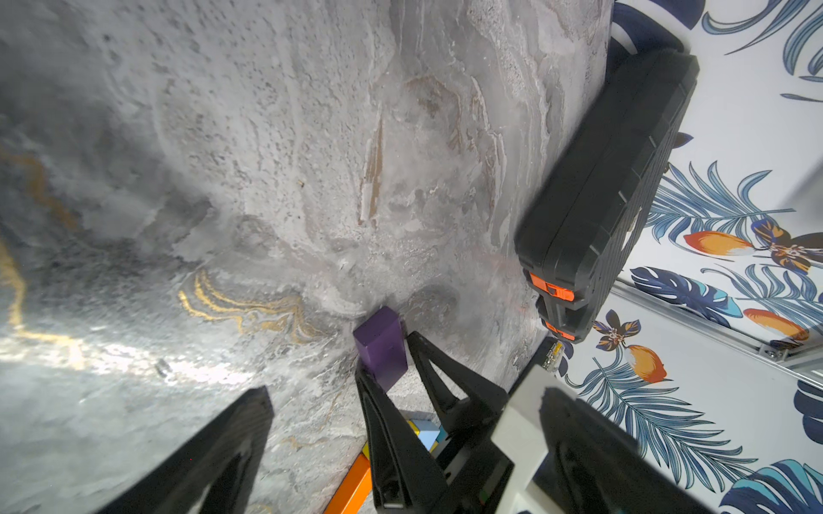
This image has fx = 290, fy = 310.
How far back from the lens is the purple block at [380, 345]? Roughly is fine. ~7 in
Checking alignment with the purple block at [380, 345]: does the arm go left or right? Left
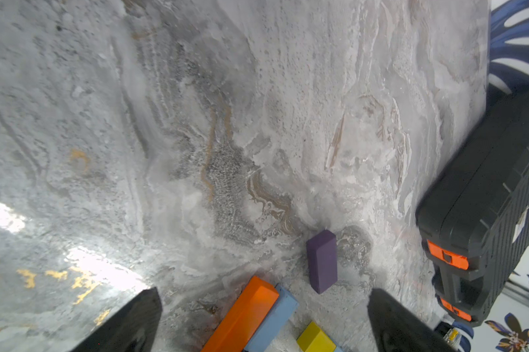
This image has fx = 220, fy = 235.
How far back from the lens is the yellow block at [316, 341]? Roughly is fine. ~10 in
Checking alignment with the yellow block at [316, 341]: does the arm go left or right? Right
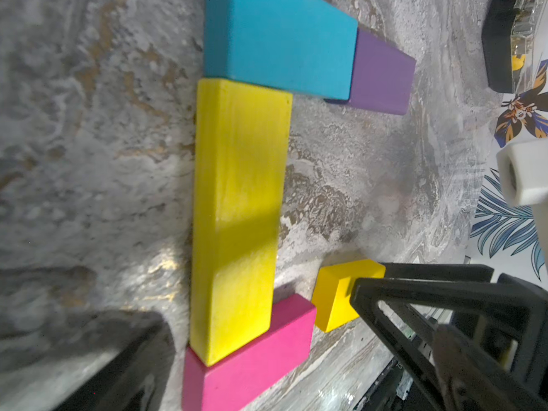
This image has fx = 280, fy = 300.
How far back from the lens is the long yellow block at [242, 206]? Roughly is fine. ~4 in
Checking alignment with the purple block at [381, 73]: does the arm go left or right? Right
